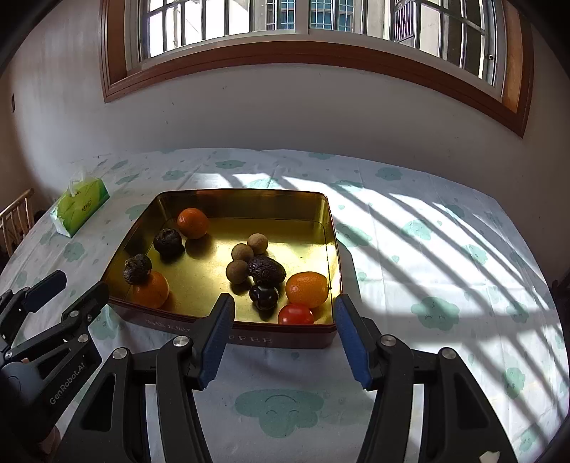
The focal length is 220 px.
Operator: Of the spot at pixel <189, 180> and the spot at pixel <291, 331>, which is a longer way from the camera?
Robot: the spot at pixel <189, 180>
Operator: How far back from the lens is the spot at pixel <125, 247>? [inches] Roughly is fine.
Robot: approx. 8 inches
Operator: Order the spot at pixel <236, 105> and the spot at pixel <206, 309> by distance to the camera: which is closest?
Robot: the spot at pixel <206, 309>
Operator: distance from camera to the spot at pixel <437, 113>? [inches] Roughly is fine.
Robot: approx. 16 inches
